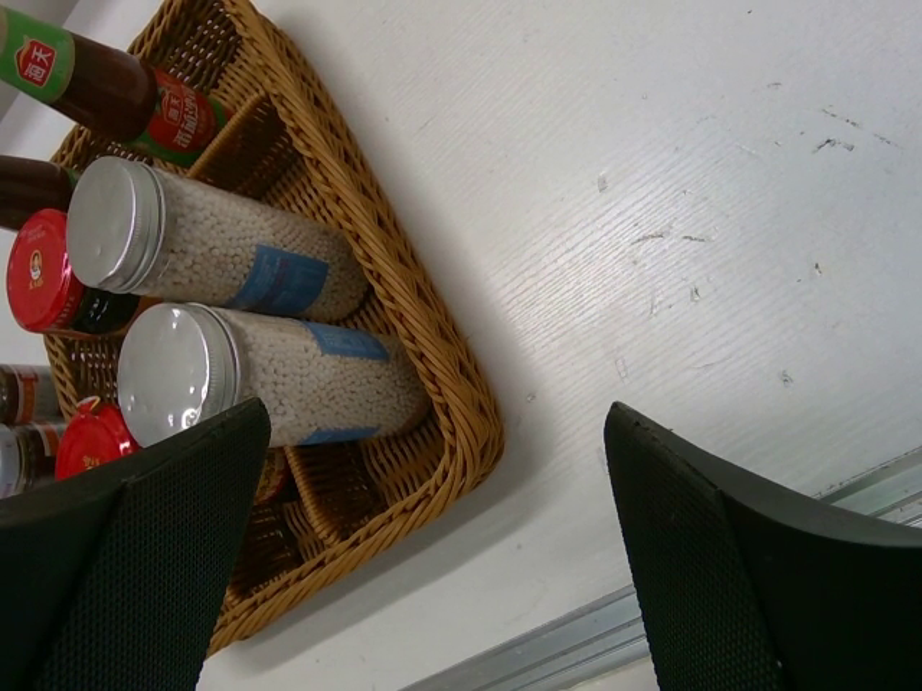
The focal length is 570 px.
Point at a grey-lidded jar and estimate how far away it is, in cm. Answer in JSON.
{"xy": [332, 385], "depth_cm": 24.9}
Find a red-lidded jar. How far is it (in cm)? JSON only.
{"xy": [49, 301], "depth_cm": 28.5}
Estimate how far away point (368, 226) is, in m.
0.292
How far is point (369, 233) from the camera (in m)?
0.291
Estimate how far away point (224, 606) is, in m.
0.329
